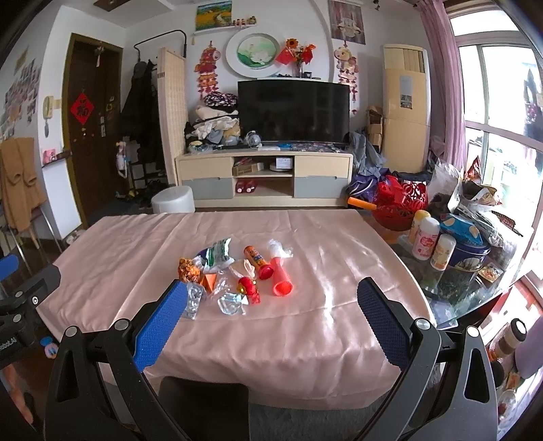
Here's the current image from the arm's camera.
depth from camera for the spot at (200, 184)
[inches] The depth is 65.4 in.
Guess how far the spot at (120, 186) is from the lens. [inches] Depth: 78.3 in.
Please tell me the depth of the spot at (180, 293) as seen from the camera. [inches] Maybe 4.0 in.
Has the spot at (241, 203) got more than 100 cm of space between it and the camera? yes
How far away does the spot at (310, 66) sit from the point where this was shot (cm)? 163.5 cm, roughly.
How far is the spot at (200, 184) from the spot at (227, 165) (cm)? Estimated: 28.7 cm.
